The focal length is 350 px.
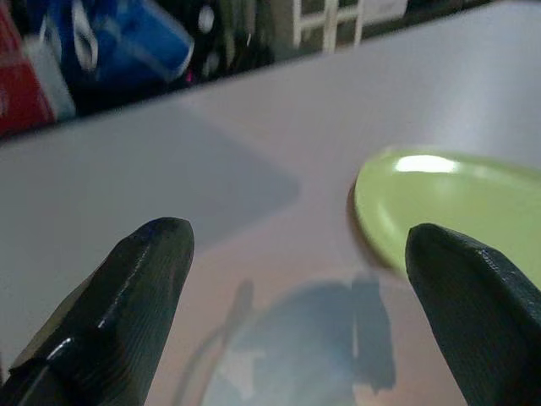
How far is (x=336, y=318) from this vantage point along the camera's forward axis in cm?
19.0

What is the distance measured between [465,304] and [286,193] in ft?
0.973

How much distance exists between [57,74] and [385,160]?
21.80 inches

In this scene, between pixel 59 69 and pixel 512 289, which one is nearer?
pixel 512 289

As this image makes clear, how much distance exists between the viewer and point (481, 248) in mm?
78

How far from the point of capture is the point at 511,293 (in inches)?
2.53

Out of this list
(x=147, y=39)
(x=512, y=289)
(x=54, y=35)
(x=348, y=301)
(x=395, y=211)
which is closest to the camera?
(x=512, y=289)

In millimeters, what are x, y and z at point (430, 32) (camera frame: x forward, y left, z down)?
(859, -395, -432)

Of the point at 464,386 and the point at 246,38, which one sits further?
the point at 246,38

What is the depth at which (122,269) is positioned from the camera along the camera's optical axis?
2.71 inches

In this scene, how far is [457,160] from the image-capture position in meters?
0.388

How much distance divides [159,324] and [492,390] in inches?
2.72

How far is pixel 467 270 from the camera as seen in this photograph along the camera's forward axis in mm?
74

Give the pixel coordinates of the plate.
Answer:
(456, 204)

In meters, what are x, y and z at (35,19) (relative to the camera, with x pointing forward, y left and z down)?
(0.588, 0.410, -0.318)

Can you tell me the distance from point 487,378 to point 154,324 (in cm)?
6.8

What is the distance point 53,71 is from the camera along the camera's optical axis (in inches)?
22.44

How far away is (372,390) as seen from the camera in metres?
0.193
